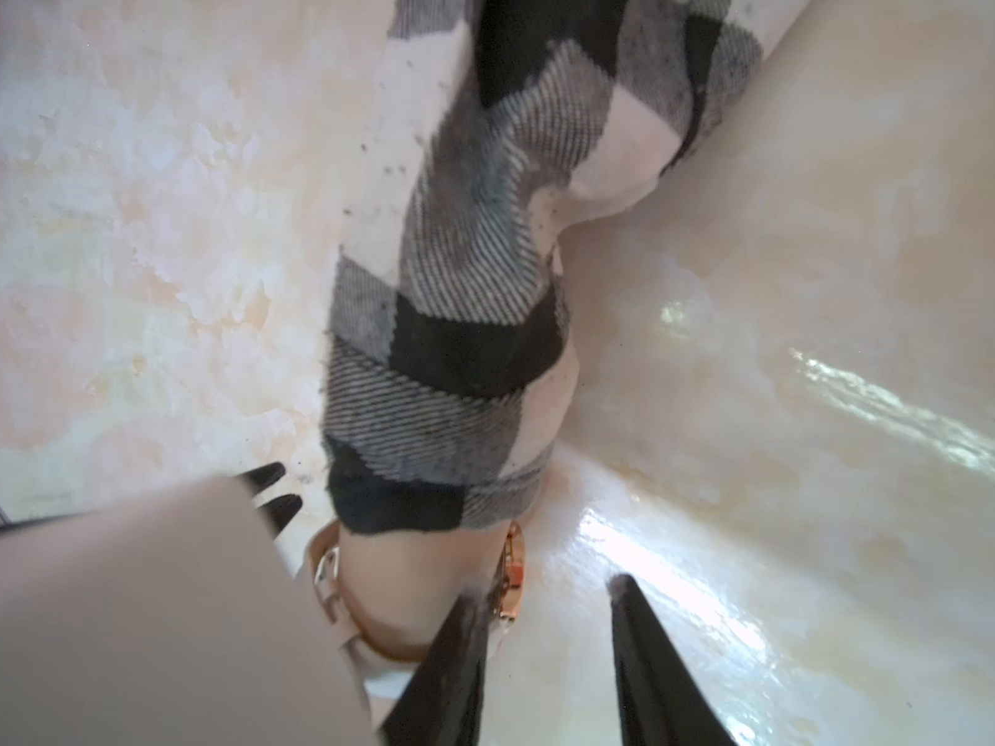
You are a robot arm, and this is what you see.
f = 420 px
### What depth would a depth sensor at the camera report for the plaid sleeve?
6.9 cm

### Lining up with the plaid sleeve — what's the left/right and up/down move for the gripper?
0.1 cm left, then 9.2 cm up

